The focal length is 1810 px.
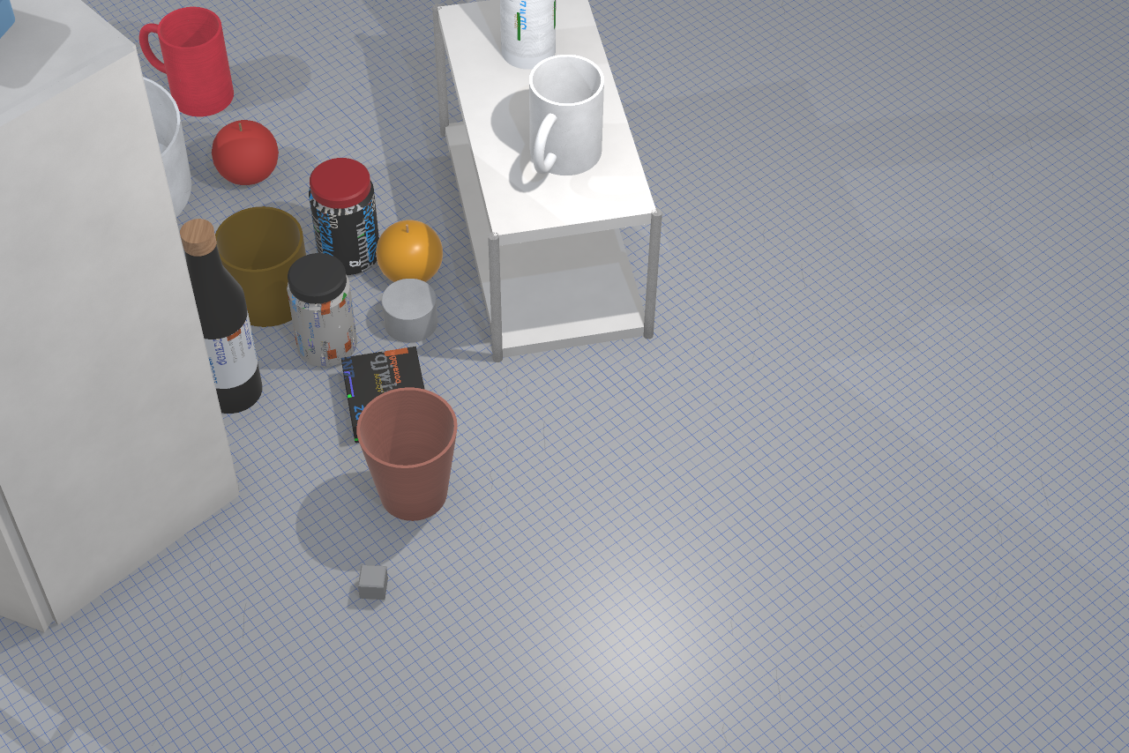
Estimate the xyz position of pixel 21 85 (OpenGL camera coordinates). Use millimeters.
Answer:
(-378, 202, -1261)

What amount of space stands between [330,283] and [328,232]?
0.12 meters

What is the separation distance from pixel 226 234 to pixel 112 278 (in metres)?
0.43

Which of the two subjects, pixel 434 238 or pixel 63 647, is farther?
pixel 434 238

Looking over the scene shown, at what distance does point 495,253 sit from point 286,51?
0.55 meters

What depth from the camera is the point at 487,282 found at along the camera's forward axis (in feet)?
6.13

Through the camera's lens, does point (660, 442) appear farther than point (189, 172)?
No

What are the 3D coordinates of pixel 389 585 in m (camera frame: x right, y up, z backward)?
(-0.160, -0.191, -1.660)

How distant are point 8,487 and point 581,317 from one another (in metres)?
0.62

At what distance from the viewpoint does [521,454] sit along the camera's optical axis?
1.75m

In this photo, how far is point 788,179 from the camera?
198.5 cm

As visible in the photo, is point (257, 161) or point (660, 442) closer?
point (660, 442)

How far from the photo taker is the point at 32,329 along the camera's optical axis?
1.38 m

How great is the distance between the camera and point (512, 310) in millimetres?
1846

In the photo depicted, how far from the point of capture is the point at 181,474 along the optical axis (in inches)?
64.25

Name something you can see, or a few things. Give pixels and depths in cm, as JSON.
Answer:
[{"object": "jar", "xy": [344, 213], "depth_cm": 181.5}, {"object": "block", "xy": [372, 582], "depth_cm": 163.5}]

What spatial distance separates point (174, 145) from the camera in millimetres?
1882

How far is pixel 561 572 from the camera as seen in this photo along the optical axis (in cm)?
167.0
